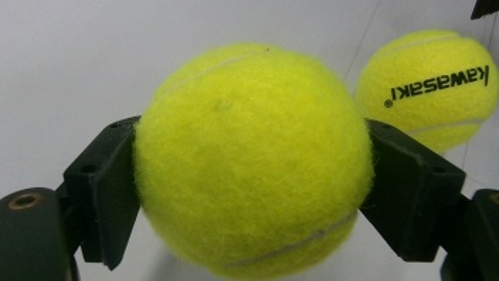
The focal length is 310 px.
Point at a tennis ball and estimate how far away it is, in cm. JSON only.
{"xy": [253, 153], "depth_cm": 5.6}
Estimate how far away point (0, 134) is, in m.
0.162
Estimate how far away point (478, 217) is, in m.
0.064
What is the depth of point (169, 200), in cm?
6.3
